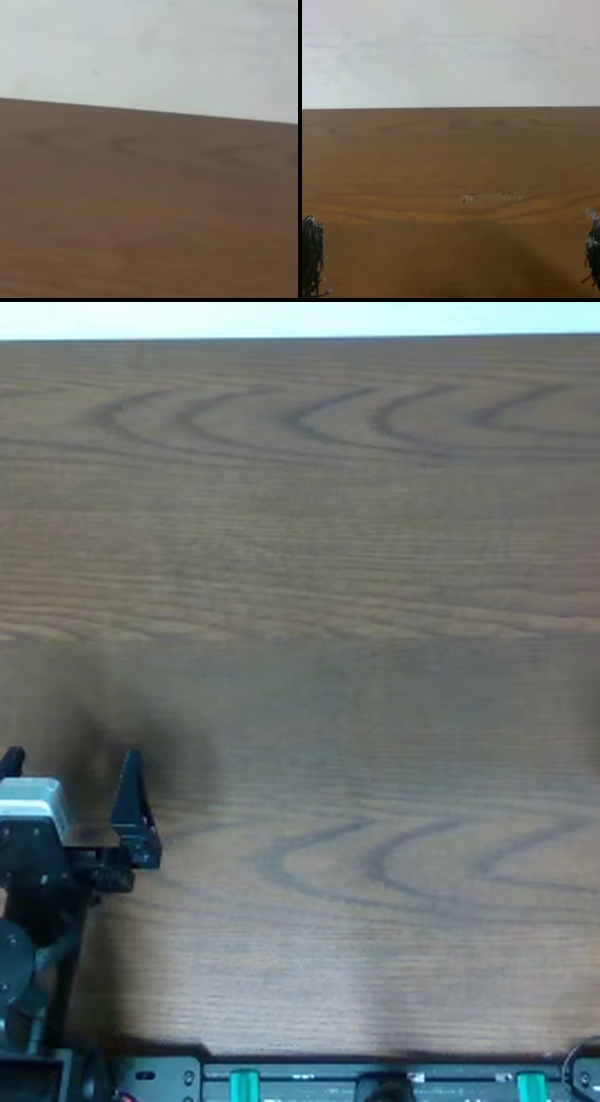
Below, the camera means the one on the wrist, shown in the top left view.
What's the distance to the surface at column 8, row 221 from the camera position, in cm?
38.5 cm.
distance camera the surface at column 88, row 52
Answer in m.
0.587 m.
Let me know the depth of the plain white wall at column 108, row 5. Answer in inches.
22.3 in.
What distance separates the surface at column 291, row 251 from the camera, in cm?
40.6 cm.
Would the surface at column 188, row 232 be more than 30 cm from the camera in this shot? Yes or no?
Yes.
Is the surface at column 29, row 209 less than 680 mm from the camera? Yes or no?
Yes.
